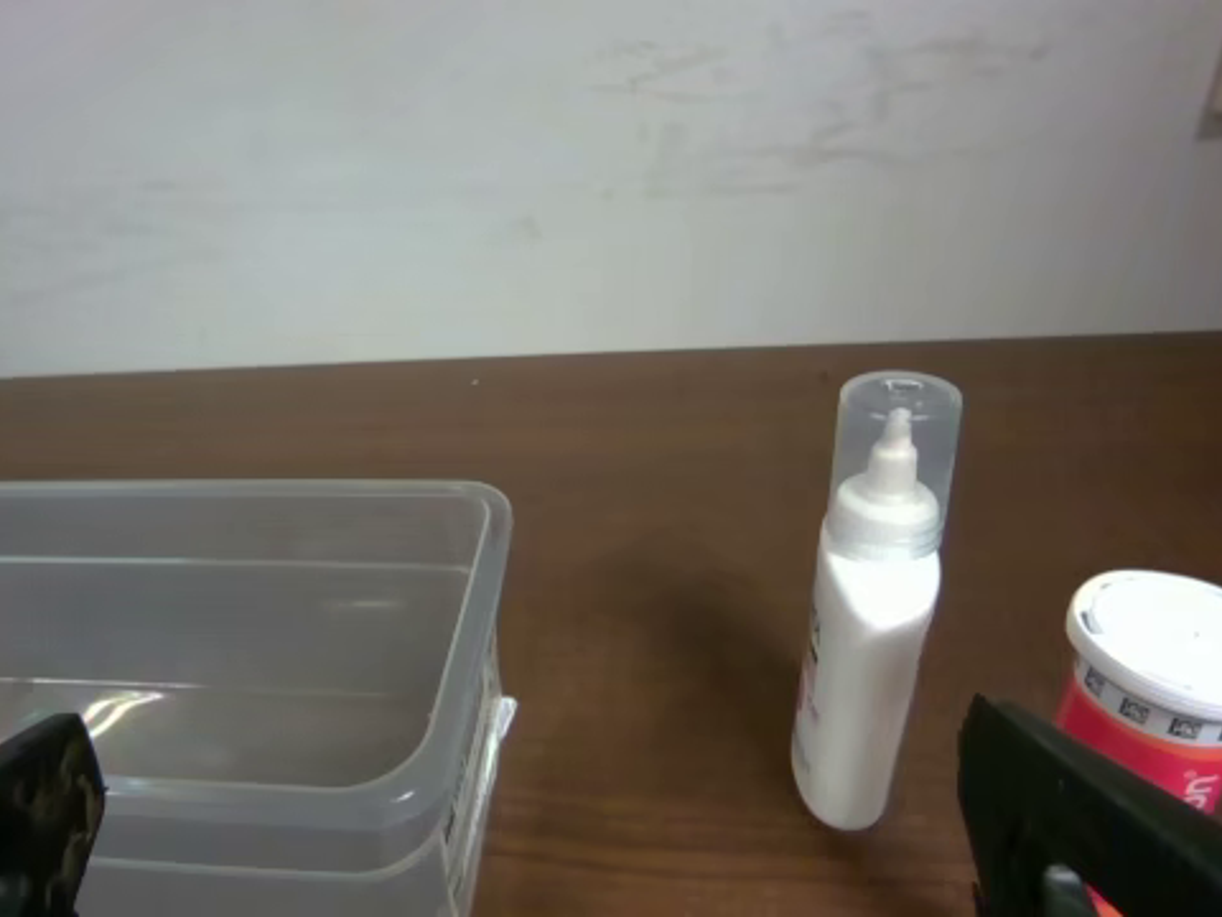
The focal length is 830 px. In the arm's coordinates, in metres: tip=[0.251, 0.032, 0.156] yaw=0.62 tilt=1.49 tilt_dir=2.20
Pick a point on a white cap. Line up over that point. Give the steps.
White cap: pixel (1172, 635)
Going straight down, the gripper lands: below the image
Error right in the image ≈ 0.149 m
Error up in the image ≈ 0.078 m
Image right, in the arm's axes = (cos(yaw), sin(yaw)) = (cos(0.62), sin(0.62)) = (0.814, 0.581)
Image up, in the arm's axes = (-sin(yaw), cos(yaw)) = (-0.581, 0.814)
Move = error right × image right + error up × image up = 0.149 × (0.814, 0.581) + 0.078 × (-0.581, 0.814) = (0.076, 0.150) m
Goal = tip + move = (0.251, 0.032) + (0.076, 0.150) = (0.327, 0.182) m
Length of the move = √(0.076² + 0.150²) = 0.168 m
Lined up before moving (within 0.02 m)? 0.168 ≥ 0.02, so no
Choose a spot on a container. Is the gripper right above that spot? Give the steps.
Container: pixel (250, 620)
Going straight down, the gripper lands: below the image
Error right in the image ≈ -0.107 m
Error up in the image ≈ 0.180 m
Image right, in the arm's axes = (cos(yaw), sin(yaw)) = (cos(0.62), sin(0.62)) = (0.814, 0.581)
Image up, in the arm's axes = (-sin(yaw), cos(yaw)) = (-0.581, 0.814)
Move = error right × image right + error up × image up = -0.107 × (0.814, 0.581) + 0.180 × (-0.581, 0.814) = (-0.192, 0.084) m
Goal = tip + move = (0.251, 0.032) + (-0.192, 0.084) = (0.059, 0.116) m
Length of the move = √((-0.192)² + 0.084²) = 0.210 m
Lined up (within 0.02 m)? 0.210 ≥ 0.02, so no
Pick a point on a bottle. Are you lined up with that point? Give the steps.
Bottle: pixel (877, 582)
Going straight down, the gripper lands: below the image
Error right in the image ≈ 0.096 m
Error up in the image ≈ 0.111 m
Image right, in the arm's axes = (cos(yaw), sin(yaw)) = (cos(0.62), sin(0.62)) = (0.814, 0.581)
Image up, in the arm's axes = (-sin(yaw), cos(yaw)) = (-0.581, 0.814)
Move = error right × image right + error up × image up = 0.096 × (0.814, 0.581) + 0.111 × (-0.581, 0.814) = (0.014, 0.146) m
Goal = tip + move = (0.251, 0.032) + (0.014, 0.146) = (0.265, 0.178) m
Length of the move = √(0.014² + 0.146²) = 0.147 m
Lined up (within 0.02 m)? 0.147 ≥ 0.02, so no
